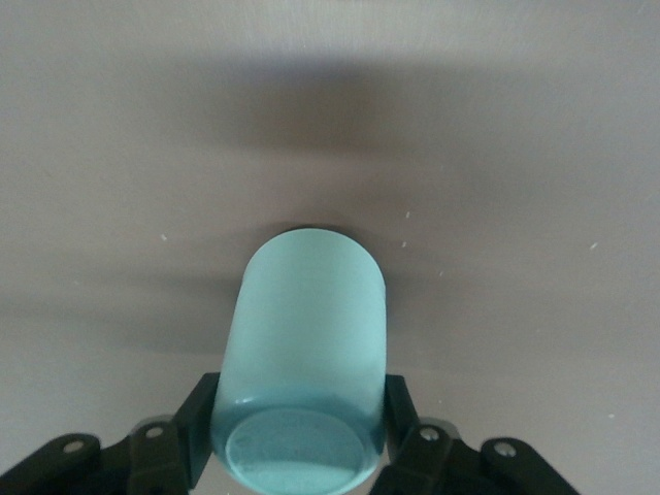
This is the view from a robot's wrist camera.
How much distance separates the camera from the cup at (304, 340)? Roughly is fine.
About 13 cm from the camera.
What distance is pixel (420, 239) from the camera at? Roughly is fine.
Looks like 19 cm.
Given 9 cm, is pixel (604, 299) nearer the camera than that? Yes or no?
No.
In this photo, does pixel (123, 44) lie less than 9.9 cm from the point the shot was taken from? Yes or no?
No.
